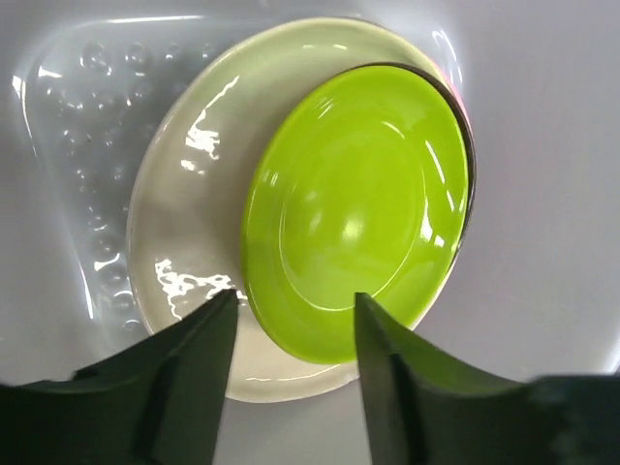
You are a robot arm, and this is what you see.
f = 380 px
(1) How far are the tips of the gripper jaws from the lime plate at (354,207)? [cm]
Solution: about 6.2 cm
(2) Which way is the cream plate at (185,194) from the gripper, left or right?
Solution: left
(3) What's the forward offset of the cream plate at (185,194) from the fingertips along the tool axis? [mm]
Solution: about 40 mm
